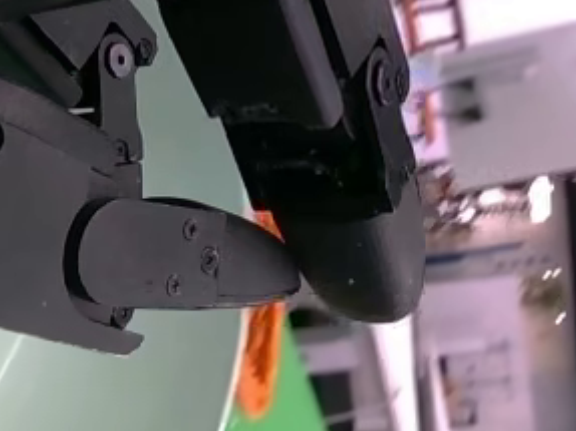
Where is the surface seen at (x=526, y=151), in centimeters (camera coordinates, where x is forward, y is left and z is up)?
(139.2, -42.7, 11.6)

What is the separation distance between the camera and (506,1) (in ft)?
6.601

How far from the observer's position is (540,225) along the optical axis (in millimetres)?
5400

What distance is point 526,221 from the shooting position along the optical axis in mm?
5405

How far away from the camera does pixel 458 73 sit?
159.0cm

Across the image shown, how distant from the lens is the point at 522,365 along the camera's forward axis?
19.158 feet

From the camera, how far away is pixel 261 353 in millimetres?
440

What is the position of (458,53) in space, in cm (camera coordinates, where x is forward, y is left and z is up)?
(163.4, -36.1, 34.4)

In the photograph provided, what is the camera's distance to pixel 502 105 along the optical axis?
1.506 m

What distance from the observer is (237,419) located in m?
0.635

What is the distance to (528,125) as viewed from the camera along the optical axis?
1.441 meters

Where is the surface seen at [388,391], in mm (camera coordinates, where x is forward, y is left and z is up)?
(1320, -165, -286)
